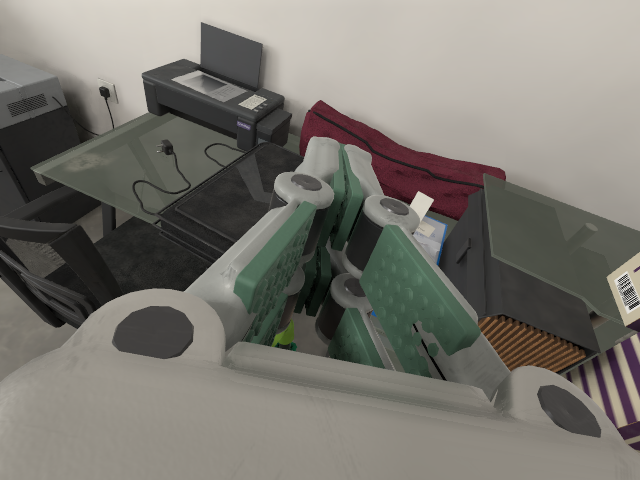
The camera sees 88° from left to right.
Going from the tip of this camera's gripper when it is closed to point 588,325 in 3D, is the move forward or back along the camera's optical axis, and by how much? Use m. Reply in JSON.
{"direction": "forward", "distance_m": 0.352}

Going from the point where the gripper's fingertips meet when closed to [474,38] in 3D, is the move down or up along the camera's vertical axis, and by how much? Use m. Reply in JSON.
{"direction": "up", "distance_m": 0.513}

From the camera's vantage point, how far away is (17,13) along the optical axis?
1323 mm

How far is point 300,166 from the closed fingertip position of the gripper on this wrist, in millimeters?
26

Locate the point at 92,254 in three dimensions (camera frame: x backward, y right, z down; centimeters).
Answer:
(-47.2, -32.7, 2.1)

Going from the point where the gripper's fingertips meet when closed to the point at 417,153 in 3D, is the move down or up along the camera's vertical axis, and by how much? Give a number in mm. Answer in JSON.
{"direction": "up", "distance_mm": 254}

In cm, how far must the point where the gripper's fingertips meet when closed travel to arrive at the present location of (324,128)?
91.0

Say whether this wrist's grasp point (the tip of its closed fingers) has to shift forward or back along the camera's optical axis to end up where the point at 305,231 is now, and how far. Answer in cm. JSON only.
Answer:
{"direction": "back", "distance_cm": 5.2}

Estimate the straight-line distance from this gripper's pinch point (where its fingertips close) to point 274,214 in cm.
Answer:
5.4

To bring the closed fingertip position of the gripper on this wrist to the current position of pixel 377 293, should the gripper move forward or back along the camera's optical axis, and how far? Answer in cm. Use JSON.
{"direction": "back", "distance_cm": 4.8}

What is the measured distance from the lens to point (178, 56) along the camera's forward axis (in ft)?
3.890

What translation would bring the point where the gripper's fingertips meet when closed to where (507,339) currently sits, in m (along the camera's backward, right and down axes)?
(-0.369, 0.283, 0.160)

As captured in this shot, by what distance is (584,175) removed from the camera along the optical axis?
95.6cm

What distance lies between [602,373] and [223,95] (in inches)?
42.90

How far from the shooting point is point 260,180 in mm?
816

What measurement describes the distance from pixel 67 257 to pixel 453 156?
102.8 centimetres

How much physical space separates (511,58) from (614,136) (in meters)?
0.348

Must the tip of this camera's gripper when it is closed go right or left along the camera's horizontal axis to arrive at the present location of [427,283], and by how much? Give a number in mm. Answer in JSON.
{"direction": "right", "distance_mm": 20}

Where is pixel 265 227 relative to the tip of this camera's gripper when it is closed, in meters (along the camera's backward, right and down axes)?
(0.064, -0.012, 0.007)

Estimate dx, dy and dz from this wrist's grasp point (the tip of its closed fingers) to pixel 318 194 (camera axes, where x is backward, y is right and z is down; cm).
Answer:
(4.7, -0.2, -0.2)
